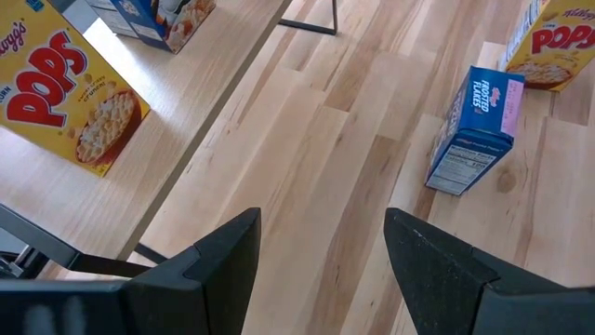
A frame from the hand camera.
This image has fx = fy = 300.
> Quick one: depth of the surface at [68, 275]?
36.7 cm.
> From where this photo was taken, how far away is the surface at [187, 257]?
6.8 cm.
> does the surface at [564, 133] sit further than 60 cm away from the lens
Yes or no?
No.
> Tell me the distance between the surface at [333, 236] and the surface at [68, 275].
32.9 cm.
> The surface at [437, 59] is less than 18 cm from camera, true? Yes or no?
No.
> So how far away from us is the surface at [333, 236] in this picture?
33.9 cm.
